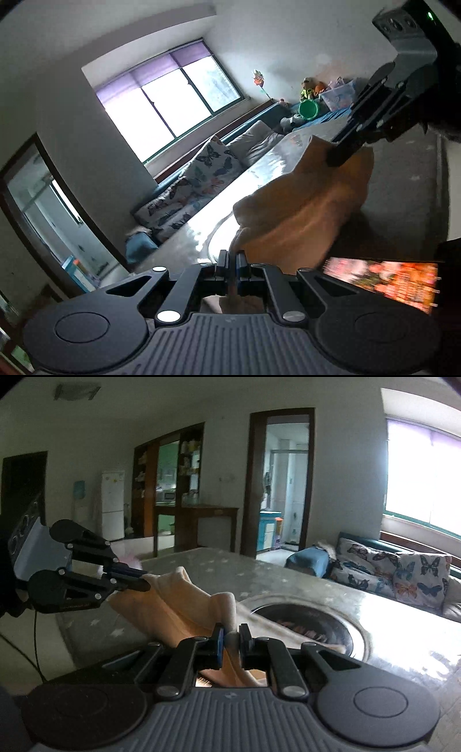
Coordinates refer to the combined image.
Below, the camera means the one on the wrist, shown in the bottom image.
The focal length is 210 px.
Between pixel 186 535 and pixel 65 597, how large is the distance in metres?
3.084

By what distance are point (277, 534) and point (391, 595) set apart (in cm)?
283.4

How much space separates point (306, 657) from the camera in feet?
0.275

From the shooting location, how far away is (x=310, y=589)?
615mm

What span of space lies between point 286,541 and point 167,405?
12.458ft

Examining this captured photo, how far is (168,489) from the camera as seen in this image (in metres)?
4.788

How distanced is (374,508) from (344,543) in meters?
0.508

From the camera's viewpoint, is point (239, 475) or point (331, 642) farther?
point (239, 475)

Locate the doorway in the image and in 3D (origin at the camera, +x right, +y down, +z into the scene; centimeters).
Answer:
[281,477], at (106.0, -217.3, 415.3)

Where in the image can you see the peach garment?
[179,608]

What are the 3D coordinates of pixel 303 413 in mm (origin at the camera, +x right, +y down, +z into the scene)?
(791, -1820, 1749)

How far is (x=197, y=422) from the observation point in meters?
2.665

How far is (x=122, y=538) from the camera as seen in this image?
395.6cm

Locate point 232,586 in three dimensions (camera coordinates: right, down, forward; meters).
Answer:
(-0.001, 0.021, 0.598)

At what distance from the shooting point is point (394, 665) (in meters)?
0.293

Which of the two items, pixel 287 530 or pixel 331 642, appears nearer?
pixel 331 642

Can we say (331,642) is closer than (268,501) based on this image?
Yes

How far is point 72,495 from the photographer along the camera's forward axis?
3.147 metres

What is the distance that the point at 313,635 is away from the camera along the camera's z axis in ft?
1.333
